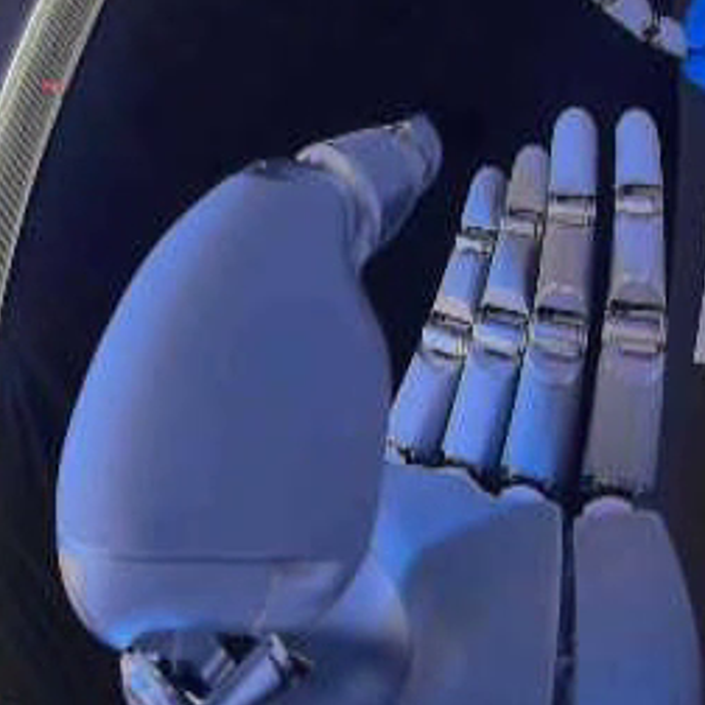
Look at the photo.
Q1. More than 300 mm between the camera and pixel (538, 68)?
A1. Yep

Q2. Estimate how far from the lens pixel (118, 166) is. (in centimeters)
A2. The camera is 91.8 cm from pixel (118, 166).

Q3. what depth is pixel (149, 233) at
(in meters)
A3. The camera is 0.876 m from pixel (149, 233).

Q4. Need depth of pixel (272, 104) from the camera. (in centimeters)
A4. 82.6 cm from the camera.

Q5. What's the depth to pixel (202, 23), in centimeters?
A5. Pixel (202, 23) sits about 89.4 cm away.

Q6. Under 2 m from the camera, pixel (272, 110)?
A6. Yep

